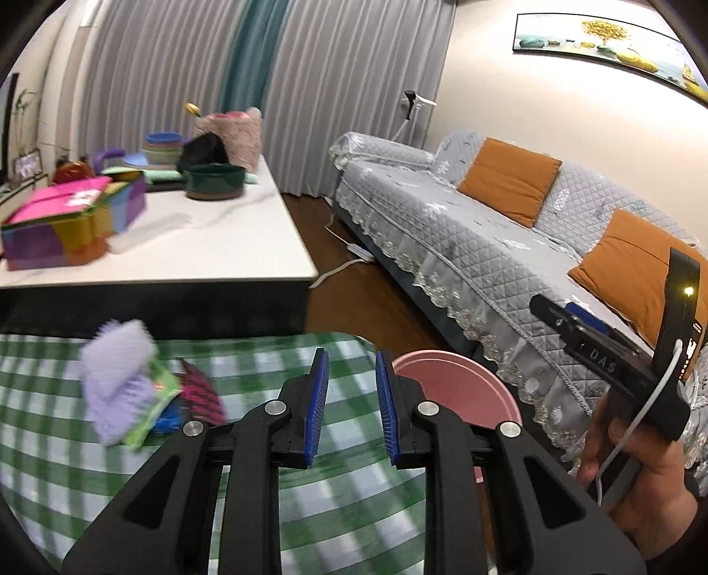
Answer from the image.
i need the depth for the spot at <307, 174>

2.06 metres

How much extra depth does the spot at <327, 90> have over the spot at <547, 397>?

1.20 metres

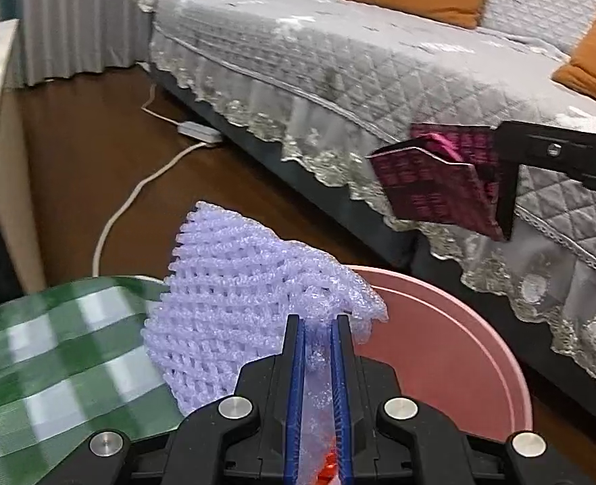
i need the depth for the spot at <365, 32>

0.65 metres

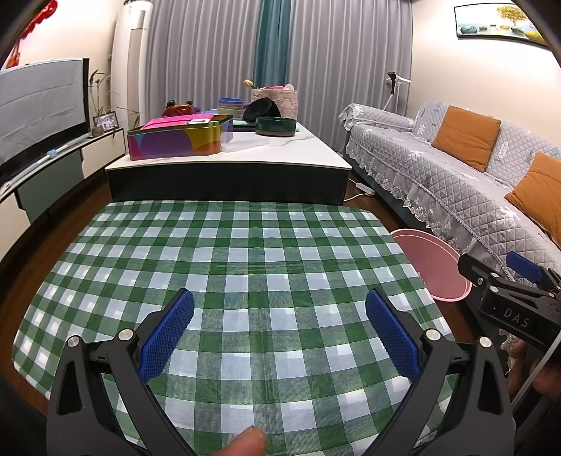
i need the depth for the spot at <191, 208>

0.44 metres

